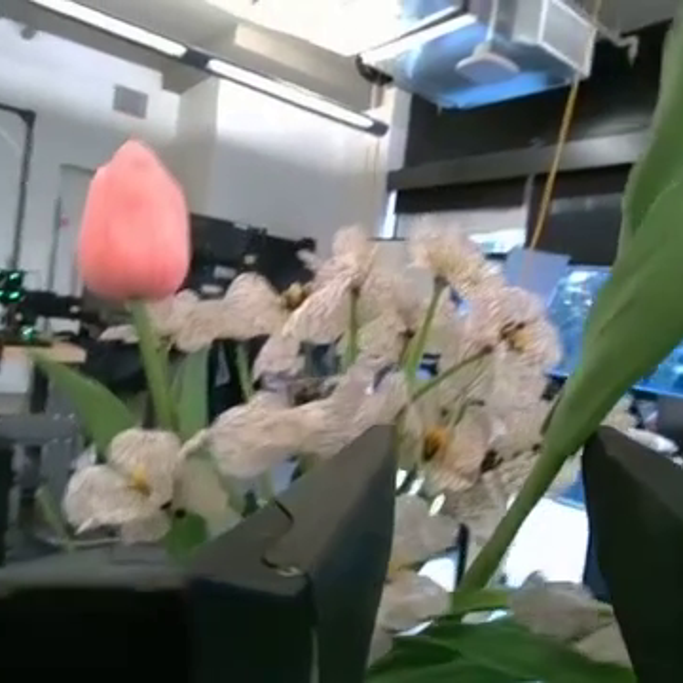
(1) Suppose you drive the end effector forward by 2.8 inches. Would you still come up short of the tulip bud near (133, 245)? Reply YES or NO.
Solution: YES
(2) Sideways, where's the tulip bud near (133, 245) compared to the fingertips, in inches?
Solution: 4.2 inches left
